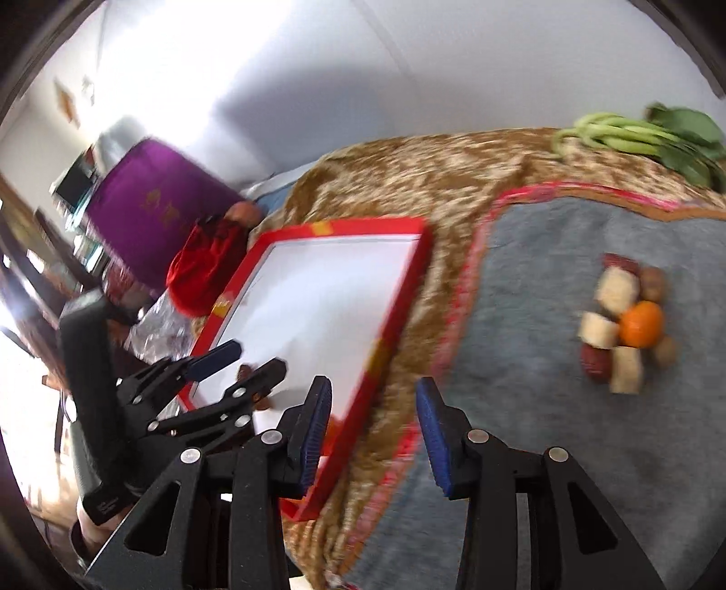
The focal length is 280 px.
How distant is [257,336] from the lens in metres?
0.303

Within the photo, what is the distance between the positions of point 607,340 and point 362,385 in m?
0.164

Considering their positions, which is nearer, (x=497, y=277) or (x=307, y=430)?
(x=307, y=430)

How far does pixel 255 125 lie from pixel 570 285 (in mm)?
592

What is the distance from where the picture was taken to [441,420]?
8.6 centimetres

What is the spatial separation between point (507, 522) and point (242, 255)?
431 millimetres

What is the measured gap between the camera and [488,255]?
0.648 feet

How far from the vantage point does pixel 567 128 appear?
0.217 metres

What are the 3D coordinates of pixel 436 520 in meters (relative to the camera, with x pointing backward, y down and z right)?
(-0.130, 0.125, 0.040)

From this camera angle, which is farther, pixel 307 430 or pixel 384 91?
pixel 384 91

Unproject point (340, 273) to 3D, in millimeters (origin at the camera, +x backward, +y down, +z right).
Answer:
(-286, -39, -32)

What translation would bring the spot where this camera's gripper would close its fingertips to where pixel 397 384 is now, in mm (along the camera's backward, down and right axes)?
(-65, 16, 18)

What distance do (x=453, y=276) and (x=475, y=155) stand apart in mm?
165

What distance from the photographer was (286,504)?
0.549 ft

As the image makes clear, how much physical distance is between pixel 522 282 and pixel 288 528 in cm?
26.3

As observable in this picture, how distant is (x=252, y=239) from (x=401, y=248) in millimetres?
242

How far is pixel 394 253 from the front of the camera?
0.262 m

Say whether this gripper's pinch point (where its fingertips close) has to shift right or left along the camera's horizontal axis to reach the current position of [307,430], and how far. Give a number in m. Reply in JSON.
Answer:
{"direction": "left", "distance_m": 0.021}

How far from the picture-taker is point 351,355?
0.227m

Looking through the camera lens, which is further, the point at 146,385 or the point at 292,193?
the point at 292,193

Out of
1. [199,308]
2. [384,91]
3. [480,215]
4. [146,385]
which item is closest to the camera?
[146,385]

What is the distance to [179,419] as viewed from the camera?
0.399ft

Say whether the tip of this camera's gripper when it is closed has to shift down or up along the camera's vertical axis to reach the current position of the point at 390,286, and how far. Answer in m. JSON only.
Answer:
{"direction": "up", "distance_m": 0.058}

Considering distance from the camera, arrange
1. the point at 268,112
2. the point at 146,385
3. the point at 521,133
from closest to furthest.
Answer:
the point at 146,385
the point at 521,133
the point at 268,112

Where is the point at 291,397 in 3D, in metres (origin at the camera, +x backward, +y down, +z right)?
(-0.235, 0.077, -0.071)

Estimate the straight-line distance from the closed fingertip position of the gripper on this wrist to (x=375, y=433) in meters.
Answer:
0.073

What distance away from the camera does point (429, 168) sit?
0.951ft
